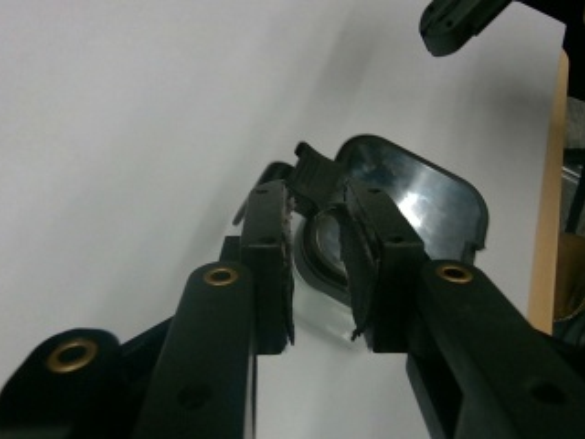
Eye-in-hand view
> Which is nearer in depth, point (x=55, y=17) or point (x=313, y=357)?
Point (x=313, y=357)
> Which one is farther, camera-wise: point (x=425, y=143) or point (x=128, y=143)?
Point (x=425, y=143)
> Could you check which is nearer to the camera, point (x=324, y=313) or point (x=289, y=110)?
Point (x=324, y=313)
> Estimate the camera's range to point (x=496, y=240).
Around 27.9 centimetres
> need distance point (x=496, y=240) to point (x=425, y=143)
Around 8.6 centimetres
